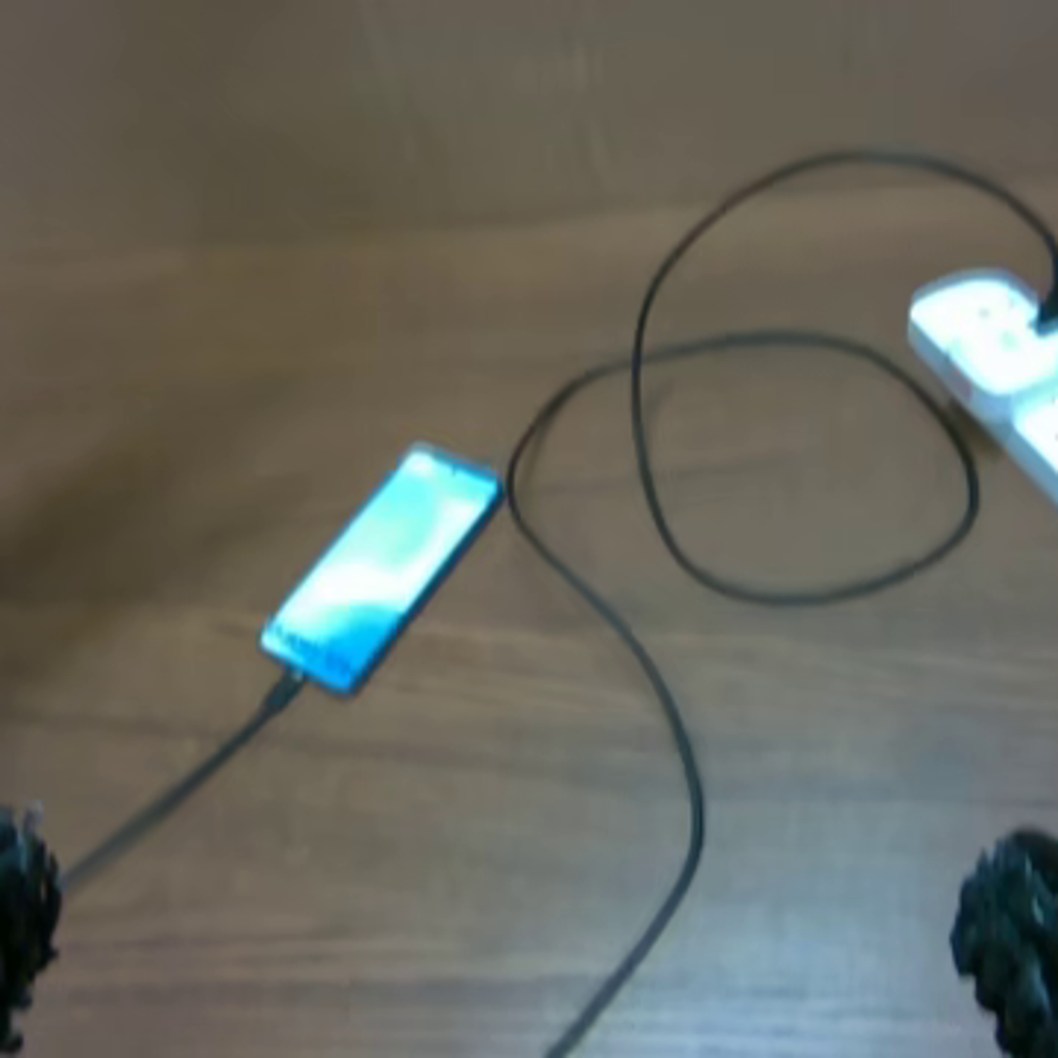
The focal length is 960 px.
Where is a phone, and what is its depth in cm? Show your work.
Position in the image: (345, 615)
Edges: (301, 671), (463, 461)
Size in the image = sqrt((463 - 301)^2 + (671 - 461)^2) = 265 px
Real size ≈ 16.0 cm
Distance = focal length * real size / size in the image = 960 * 16.0 / 265 = 58.0 cm
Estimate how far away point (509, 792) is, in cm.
46.4
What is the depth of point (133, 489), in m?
0.66
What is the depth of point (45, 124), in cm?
77.9
